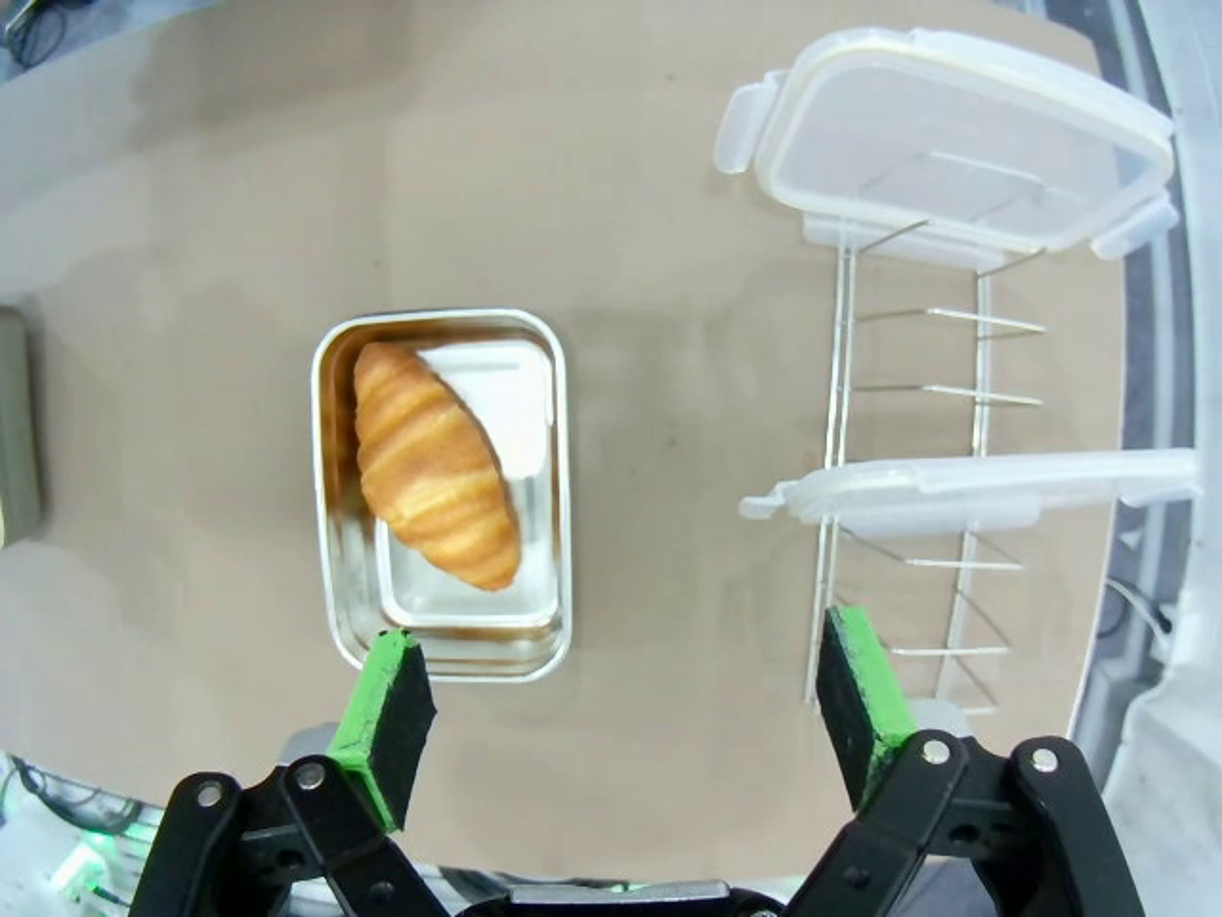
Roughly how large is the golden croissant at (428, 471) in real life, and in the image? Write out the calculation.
Actual size ~ 13.1 cm
Edge pixels: (386, 344), (464, 580)
Apparent size = sqrt((464 - 386)**2 + (580 - 344)**2) = 249 px
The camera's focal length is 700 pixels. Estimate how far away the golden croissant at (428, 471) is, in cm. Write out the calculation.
Depth = focal length * actual size / apparent size = 700 * 13.1 / 249 = 36.8 cm
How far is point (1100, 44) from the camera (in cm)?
113.8
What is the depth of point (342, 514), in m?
0.352
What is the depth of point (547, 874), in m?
0.421
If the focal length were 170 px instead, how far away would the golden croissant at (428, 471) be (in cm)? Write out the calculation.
Depth = focal length * actual size / apparent size = 170 * 13.1 / 249 = 8.9 cm
